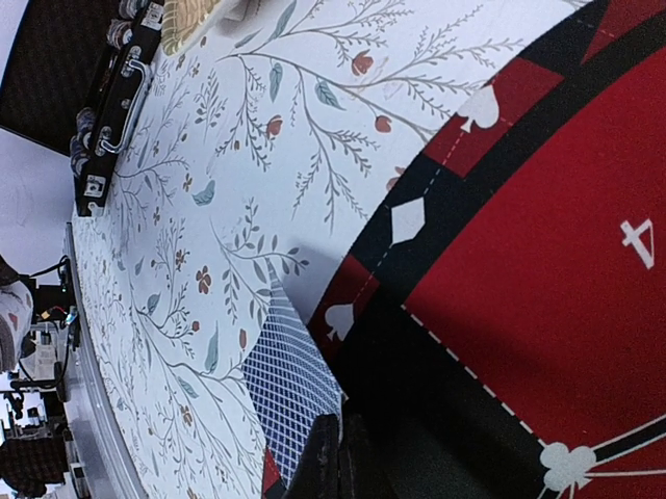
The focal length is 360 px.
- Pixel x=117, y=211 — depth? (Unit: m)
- Around 0.329 m.
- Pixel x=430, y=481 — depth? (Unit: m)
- Around 0.095 m.
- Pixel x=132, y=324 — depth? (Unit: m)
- Around 0.273 m.
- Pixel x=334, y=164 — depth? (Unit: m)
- Around 0.132 m.
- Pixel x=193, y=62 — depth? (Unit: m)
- Around 0.236 m.
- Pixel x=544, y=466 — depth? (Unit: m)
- Around 0.073 m.
